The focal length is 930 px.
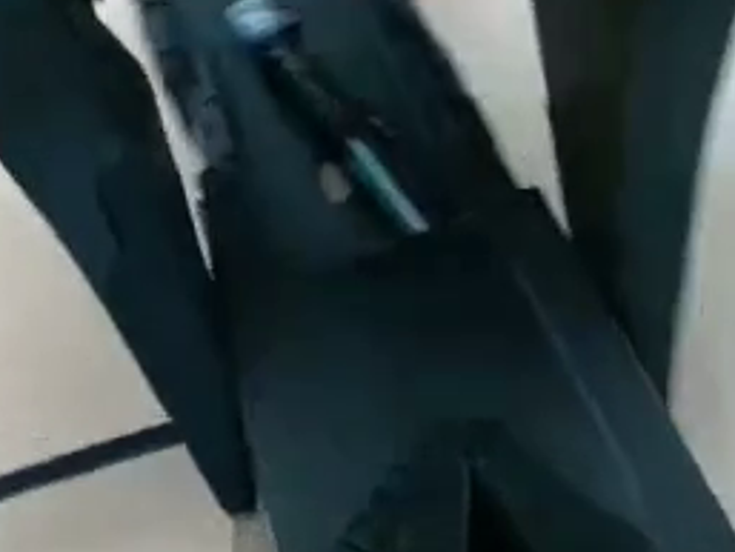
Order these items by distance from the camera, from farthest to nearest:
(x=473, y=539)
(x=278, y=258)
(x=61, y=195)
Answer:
(x=278, y=258) > (x=61, y=195) > (x=473, y=539)

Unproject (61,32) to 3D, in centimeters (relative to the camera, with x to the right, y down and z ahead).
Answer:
(-3.8, -3.0, 11.5)

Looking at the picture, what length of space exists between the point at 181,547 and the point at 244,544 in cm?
1.2

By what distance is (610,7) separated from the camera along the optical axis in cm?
13.3

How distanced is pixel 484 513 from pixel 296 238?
0.084 metres

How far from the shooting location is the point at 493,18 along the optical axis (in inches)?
8.55

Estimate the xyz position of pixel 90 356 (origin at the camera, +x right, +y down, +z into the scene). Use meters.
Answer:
(-0.056, 0.016, 0.187)

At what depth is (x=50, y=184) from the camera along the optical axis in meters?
0.124

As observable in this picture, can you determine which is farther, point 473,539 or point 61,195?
point 61,195

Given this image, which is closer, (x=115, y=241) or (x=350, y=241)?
(x=115, y=241)

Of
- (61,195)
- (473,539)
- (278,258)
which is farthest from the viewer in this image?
(278,258)

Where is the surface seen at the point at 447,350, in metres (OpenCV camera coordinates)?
(0.012, 0.012, 0.144)

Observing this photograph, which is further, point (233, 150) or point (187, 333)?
point (233, 150)

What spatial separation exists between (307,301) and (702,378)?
0.068m

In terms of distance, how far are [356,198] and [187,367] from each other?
4.4 centimetres

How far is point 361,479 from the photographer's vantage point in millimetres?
135

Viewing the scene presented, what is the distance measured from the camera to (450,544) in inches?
2.86

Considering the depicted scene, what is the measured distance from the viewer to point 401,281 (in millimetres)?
152

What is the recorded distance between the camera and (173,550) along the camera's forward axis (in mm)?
162

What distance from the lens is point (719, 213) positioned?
0.566 feet

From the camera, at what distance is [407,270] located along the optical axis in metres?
0.153

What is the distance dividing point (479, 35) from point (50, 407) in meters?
0.125

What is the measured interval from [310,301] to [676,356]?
0.210ft
